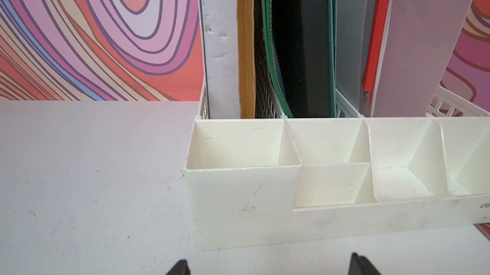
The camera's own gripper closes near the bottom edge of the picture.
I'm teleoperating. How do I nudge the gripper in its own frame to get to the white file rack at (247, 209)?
Left: 0.8 inches, then down: 1.7 inches, then forward: 3.3 inches.
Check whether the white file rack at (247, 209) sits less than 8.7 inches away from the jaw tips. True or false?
True.
